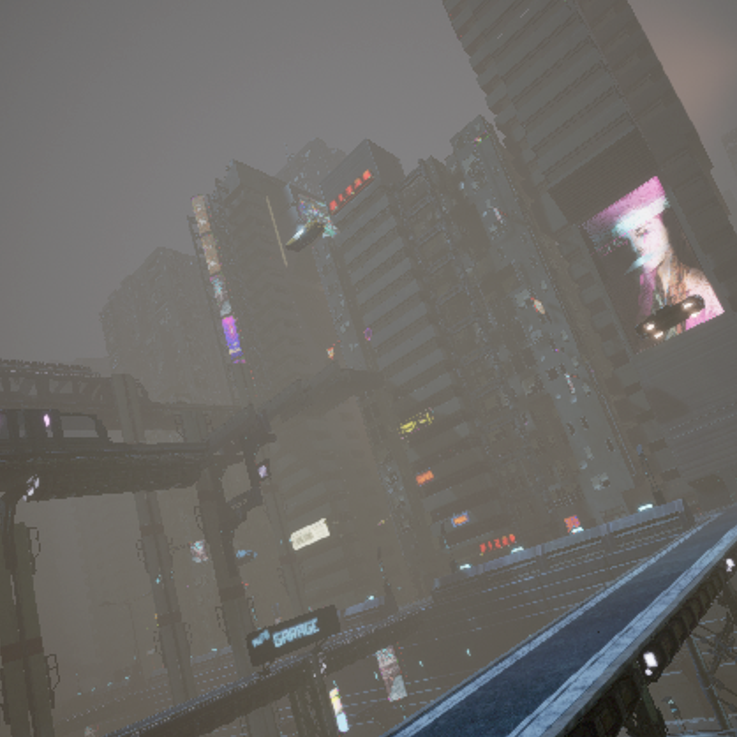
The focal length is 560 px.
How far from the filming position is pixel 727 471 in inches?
1716

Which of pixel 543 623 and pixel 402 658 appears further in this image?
pixel 402 658

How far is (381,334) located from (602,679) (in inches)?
2384

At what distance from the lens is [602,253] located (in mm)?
71412

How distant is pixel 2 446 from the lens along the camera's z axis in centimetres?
3884

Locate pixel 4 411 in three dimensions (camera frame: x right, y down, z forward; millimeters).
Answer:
(-23958, 3124, 41378)

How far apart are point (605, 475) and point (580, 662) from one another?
44588mm

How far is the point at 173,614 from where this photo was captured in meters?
56.9

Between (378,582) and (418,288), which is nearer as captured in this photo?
(418,288)

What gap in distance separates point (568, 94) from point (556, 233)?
43.0 feet

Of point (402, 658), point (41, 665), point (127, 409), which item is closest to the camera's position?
point (41, 665)

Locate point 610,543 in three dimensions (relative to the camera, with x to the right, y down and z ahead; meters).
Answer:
(18.40, 13.24, 39.62)

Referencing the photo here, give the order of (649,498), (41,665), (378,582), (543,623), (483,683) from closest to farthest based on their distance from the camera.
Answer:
(483,683), (41,665), (543,623), (649,498), (378,582)

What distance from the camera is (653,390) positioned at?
48.5m

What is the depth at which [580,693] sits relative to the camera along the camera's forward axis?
32.0 feet

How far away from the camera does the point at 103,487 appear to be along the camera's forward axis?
43247 millimetres

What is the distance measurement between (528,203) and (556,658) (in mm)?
66165

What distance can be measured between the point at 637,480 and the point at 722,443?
30.7 ft

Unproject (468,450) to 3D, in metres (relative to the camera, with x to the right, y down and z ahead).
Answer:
(11.06, 8.95, 59.69)

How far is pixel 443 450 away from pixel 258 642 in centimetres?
3145

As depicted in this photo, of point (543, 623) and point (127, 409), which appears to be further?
point (127, 409)

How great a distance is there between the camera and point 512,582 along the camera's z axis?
146 feet

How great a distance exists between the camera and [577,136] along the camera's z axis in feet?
173
